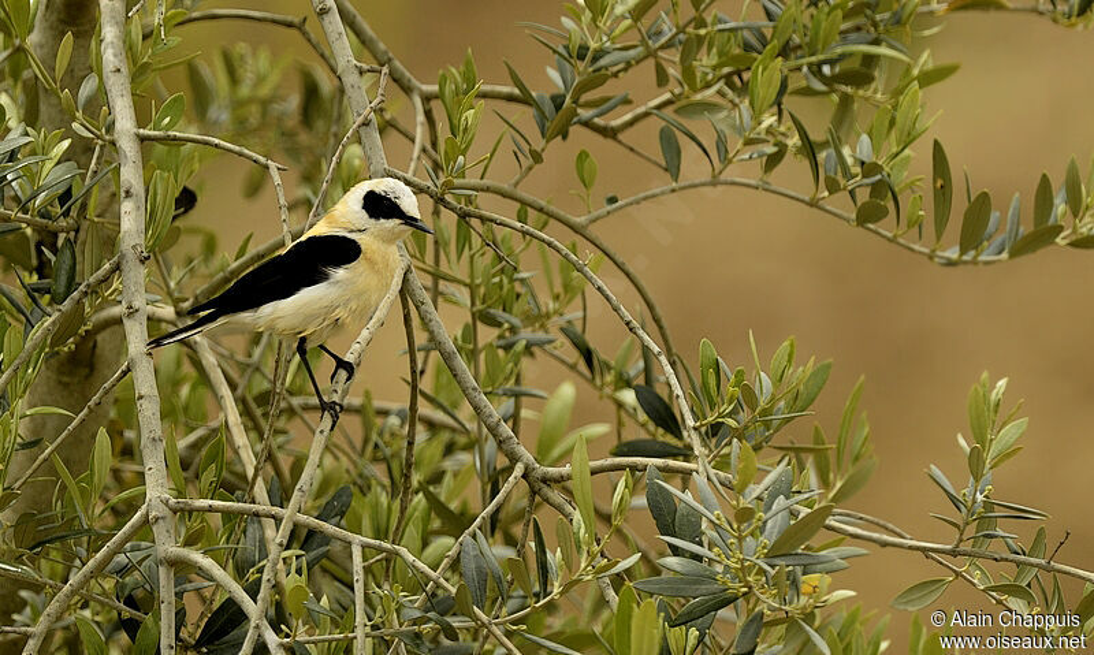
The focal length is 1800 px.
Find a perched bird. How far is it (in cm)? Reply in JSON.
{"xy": [320, 276], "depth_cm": 90.2}
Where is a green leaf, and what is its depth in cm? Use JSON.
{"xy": [583, 487], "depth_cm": 70.9}
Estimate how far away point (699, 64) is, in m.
0.951
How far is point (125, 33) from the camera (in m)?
0.854
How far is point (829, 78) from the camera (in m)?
0.961
